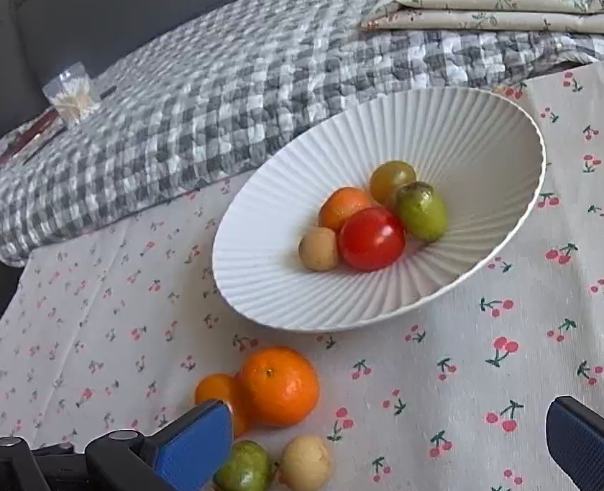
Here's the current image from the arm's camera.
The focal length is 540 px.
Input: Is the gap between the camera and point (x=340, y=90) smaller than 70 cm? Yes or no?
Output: Yes
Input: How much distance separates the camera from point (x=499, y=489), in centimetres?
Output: 19.3
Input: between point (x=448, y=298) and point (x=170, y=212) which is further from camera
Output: point (x=170, y=212)
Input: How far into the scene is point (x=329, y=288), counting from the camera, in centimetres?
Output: 30.7
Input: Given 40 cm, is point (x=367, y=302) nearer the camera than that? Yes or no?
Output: Yes
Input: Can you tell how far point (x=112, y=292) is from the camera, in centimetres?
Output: 47.0
